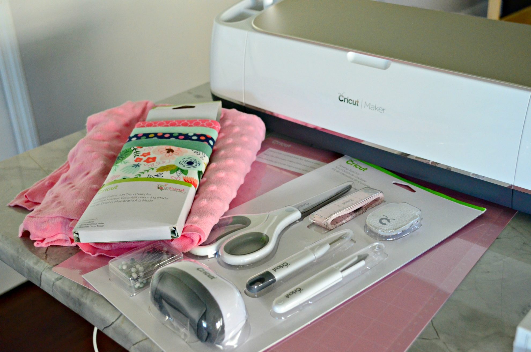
what depth is the pink minky fabric at pixel (x=98, y=163) at
(A) 92.3 cm
(B) 161.6 cm

A

Calculate the distance from the pink minky fabric at pixel (x=98, y=163) to the scissors at pixel (x=260, y=230).
(A) 11.2 cm
(B) 16.3 cm
(C) 23.9 cm
(D) 7.6 cm

C

What's the camera depth reading for the scissors?
(A) 10.2 cm
(B) 40.9 cm
(C) 82.1 cm
(D) 20.4 cm

C

